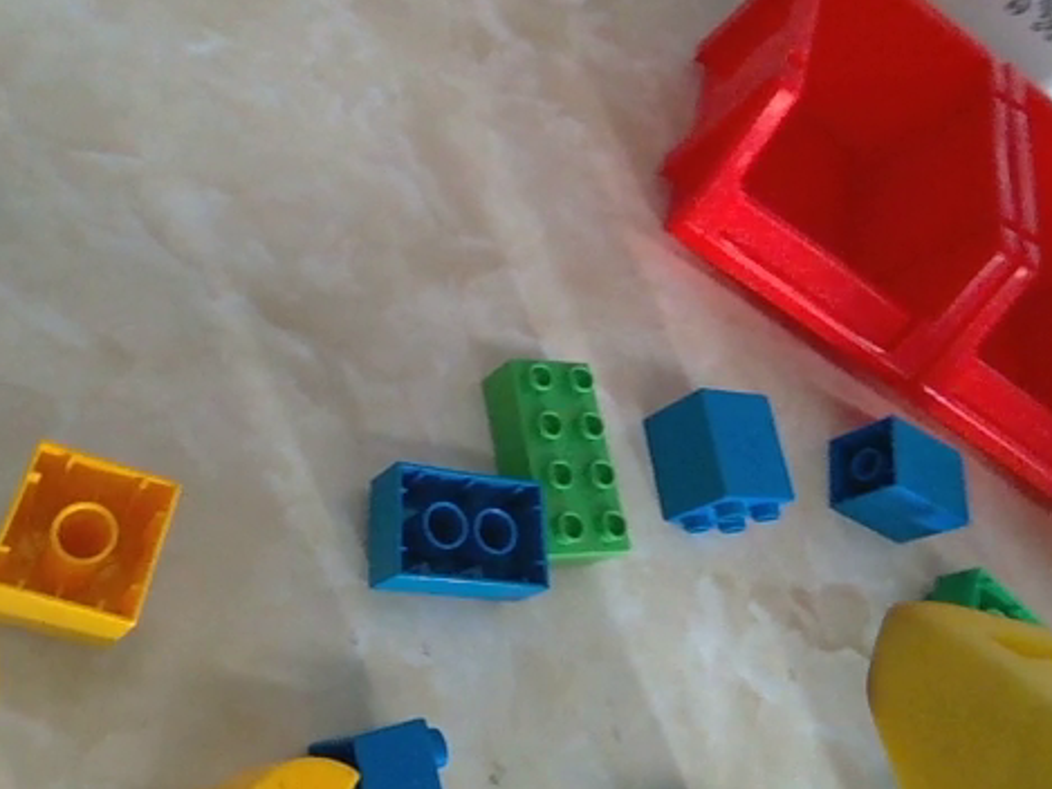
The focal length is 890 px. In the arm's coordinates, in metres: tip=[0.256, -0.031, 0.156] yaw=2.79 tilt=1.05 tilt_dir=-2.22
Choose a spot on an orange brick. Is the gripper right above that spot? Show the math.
Orange brick: at (81, 539)
Where the gripper would land: (142, 742)
Offset right in the image ≈ -0.025 m
Offset up in the image ≈ 0.038 m
Image right, in the arm's axes = (cos(yaw), sin(yaw)) = (cos(2.79), sin(2.79)) = (-0.939, 0.344)
Image up, in the arm's axes = (-sin(yaw), cos(yaw)) = (-0.344, -0.939)
Move = offset right · image right + offset up · image up = -0.025 · (-0.939, 0.344) + 0.038 · (-0.344, -0.939) = (0.010, -0.044) m
New position = tip + move = (0.256, -0.031) + (0.010, -0.044) = (0.266, -0.075) m
Distance to move = √(0.010² + (-0.044)²) = 0.045 m
Lined up (within 0.02 m)? 0.045 ≥ 0.02, so no
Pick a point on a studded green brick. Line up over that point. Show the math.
Studded green brick: at (559, 456)
Where the gripper would land: (142, 742)
Offset right in the image ≈ 0.109 m
Offset up in the image ≈ 0.085 m
Image right, in the arm's axes = (cos(yaw), sin(yaw)) = (cos(2.79), sin(2.79)) = (-0.939, 0.344)
Image up, in the arm's axes = (-sin(yaw), cos(yaw)) = (-0.344, -0.939)
Move = offset right · image right + offset up · image up = 0.109 · (-0.939, 0.344) + 0.085 · (-0.344, -0.939) = (-0.132, -0.042) m
New position = tip + move = (0.256, -0.031) + (-0.132, -0.042) = (0.124, -0.073) m
Distance to move = √((-0.132)² + (-0.042)²) = 0.139 m
Already lined up (within 0.02 m)? 0.139 ≥ 0.02, so no
